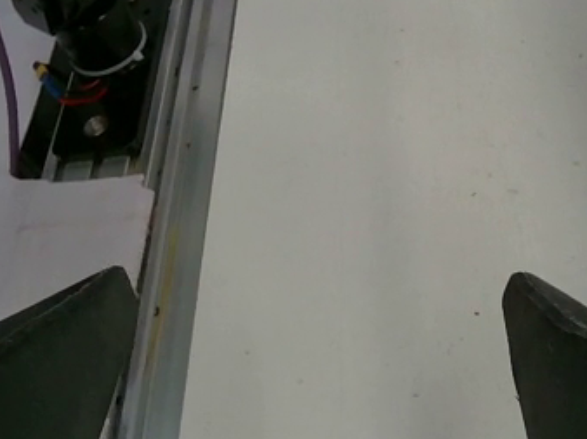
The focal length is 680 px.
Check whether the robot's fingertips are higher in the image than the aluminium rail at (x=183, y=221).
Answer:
no
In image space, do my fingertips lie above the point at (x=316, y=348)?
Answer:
yes
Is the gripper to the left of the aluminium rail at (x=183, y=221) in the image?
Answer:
no
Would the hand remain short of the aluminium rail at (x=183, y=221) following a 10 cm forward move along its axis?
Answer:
yes
